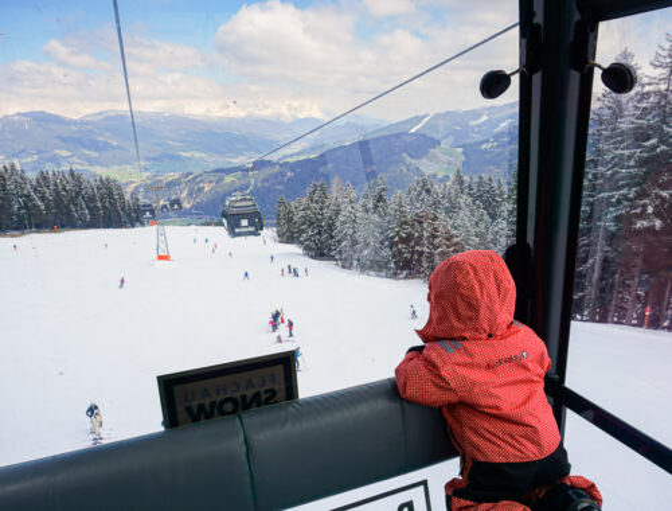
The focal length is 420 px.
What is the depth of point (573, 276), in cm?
161.4
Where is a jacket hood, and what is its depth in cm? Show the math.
Location: (469, 297)
Endpoints: (425, 342), (504, 262)
Span in pixels = √((504 - 425)² + (342 - 262)²) = 112 px
Actual span ≈ 29.0 cm
Distance from the camera = focal length · actual span / span in pixels = 420 · 29.0 / 112 = 108.8 cm
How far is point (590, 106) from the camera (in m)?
1.45
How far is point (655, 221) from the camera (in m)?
1.39
